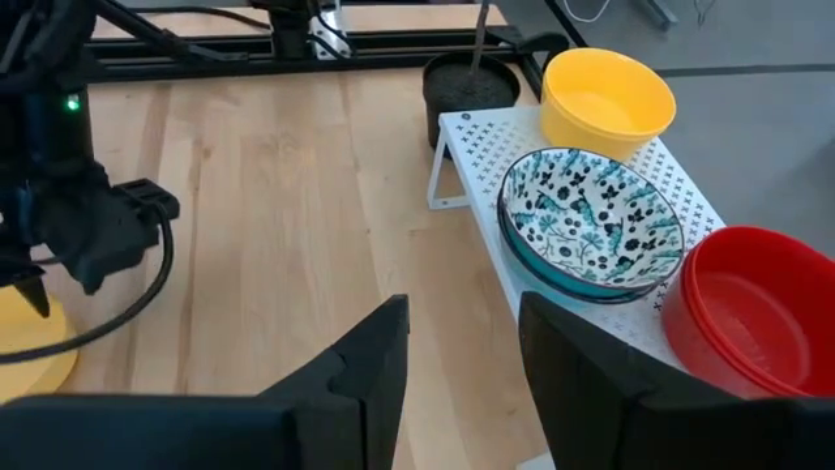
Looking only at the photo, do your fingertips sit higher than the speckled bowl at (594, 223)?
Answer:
no
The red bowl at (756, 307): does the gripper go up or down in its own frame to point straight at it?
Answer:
down
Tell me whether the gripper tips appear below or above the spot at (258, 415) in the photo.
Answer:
above
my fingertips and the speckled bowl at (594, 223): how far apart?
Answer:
approximately 25 cm
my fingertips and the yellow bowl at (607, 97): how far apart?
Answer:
approximately 40 cm
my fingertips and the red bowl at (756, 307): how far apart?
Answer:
approximately 32 cm
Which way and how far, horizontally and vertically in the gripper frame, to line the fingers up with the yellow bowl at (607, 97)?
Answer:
right by 18 cm, then up by 4 cm
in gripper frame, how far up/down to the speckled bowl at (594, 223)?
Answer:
down by 5 cm
